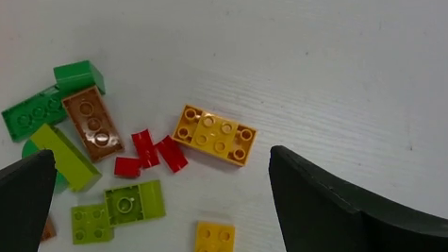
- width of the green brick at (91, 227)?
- 3.1 cm.
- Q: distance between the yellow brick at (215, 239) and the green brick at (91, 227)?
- 10.4 cm.
